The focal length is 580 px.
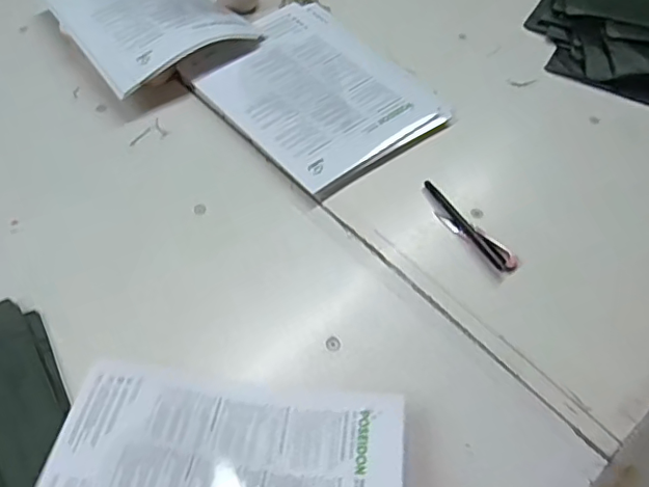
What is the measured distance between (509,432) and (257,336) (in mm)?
251

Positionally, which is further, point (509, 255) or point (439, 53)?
point (439, 53)

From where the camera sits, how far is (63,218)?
2.115ft

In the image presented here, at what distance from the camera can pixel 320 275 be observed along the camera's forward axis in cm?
62.2

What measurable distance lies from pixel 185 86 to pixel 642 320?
608mm

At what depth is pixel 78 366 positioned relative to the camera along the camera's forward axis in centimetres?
54.5

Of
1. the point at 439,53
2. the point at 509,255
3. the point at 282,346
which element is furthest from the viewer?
the point at 439,53

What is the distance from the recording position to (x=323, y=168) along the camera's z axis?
67.9 cm

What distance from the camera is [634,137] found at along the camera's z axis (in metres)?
0.759

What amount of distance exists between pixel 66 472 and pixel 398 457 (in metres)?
0.263

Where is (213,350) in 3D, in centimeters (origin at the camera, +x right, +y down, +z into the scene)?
(-11.3, 10.7, 57.5)

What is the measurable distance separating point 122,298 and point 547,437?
433 mm

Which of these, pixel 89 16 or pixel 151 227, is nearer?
pixel 151 227

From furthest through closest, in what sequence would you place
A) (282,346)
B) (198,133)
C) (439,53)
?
(439,53) > (198,133) > (282,346)

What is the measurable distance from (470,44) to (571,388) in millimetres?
507

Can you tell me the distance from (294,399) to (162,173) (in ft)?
1.045

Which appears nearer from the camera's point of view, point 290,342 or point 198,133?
point 290,342

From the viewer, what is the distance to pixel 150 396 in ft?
1.644

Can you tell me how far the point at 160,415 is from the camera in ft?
1.605

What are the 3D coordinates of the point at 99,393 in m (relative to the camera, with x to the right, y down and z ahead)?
(-0.199, 0.132, 0.495)

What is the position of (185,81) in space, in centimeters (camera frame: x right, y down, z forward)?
(-19.0, -22.0, 77.5)

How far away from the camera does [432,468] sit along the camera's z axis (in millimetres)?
522

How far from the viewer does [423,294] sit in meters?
0.617
